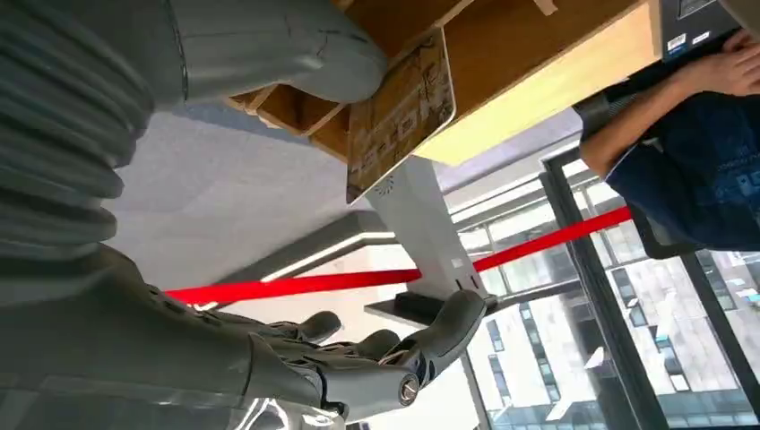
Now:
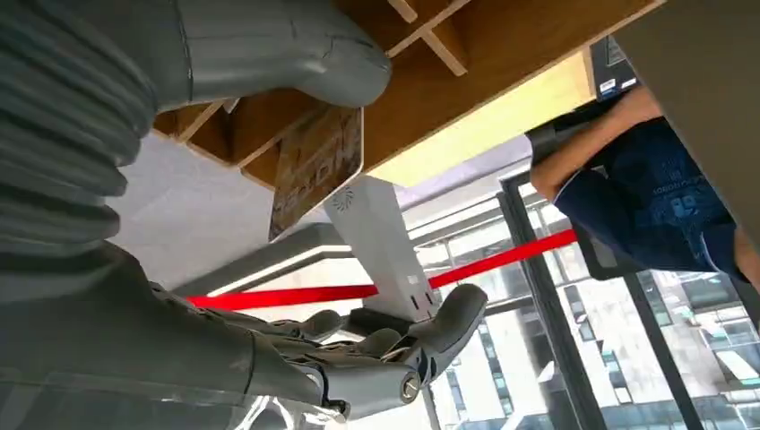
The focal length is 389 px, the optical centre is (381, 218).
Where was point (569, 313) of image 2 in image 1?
[619, 297]
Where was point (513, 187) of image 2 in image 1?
[556, 167]
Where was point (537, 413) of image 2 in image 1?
[585, 400]
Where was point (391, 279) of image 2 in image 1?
[435, 262]
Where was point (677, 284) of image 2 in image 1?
[741, 265]
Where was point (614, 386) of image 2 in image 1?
[669, 373]
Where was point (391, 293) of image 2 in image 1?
[435, 277]
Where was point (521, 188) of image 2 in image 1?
[565, 168]
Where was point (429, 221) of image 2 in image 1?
[472, 204]
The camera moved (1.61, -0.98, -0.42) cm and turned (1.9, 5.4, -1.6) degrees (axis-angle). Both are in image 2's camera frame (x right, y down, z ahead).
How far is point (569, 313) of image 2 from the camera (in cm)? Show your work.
Same point in image 1: (619, 297)
Lens distortion: small
Without the rotation = (619, 297) rotated by (-1.9, -5.4, 1.6) degrees = (570, 312)
Disparity in x = 570 - 569 = 1 px, too small to triangulate
Depth ≈ 318.8 cm
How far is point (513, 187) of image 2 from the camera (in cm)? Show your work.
Same point in image 1: (556, 167)
Lens distortion: small
Without the rotation = (556, 167) rotated by (-1.9, -5.4, 1.6) degrees = (514, 186)
Disparity in x = 514 - 513 = 1 px, too small to triangulate
Depth ≈ 334.8 cm
